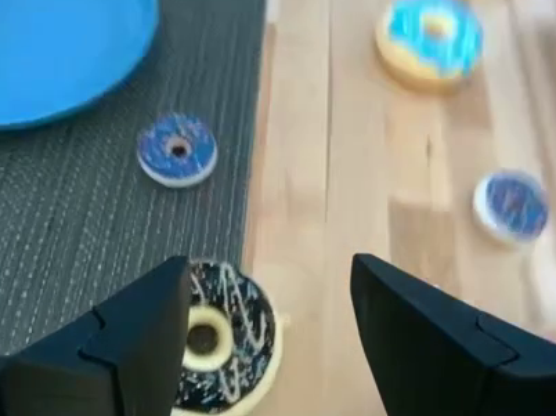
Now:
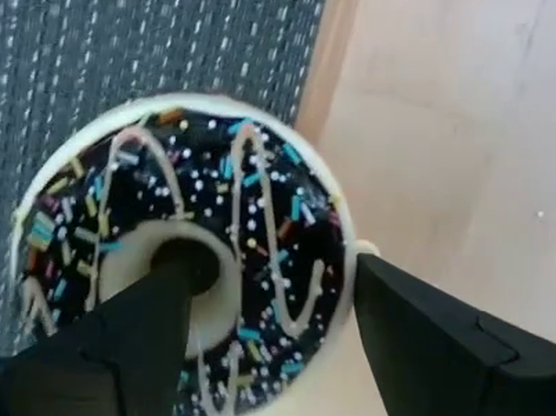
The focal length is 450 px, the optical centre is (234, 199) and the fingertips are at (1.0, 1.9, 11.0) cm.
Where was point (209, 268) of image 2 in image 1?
[212, 340]
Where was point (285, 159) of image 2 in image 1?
[240, 275]
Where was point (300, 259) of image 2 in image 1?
[254, 312]
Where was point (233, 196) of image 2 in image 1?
[224, 290]
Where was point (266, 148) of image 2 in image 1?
[233, 272]
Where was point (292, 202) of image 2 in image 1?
[247, 289]
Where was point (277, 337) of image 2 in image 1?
[251, 351]
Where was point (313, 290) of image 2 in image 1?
[262, 326]
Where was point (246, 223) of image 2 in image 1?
[230, 300]
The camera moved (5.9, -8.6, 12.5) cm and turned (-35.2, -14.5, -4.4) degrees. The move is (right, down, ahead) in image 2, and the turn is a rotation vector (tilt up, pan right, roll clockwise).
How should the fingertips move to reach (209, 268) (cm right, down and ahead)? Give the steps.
In image 1: (212, 340)
Lens distortion: small
Corrected for the turn = (212, 340) rotated by (35.2, 14.5, 4.4) degrees = (331, 56)
Disparity in y = 56 - 268 = -212 px
Pixels from centre = 56 - 199 = -143 px
Depth = (focal length * move down - pixels from centre * move ahead) / disparity = (450 * (-8.6) - (-143) * 12.5) / (-212) = (-3870 - (-1787.5)) / (-212) = -2082.5 / (-212) = 9.8 cm
Right of the camera = (x - centre x) * depth / focal length = (209 - 234) * 9.8 / 450 = -0.5 cm
Down from the camera = (y - centre y) * depth / focal length = (268 - 199) * 9.8 / 450 = 1.5 cm
From the fingertips = (right, down, depth) - fingertips = (-0.5, 1.5, 9.8) - (1.0, 1.9, 11.0) = (-1.5, -0.4, -1.2) cm
If I closed now, would that point be between the fingertips? yes
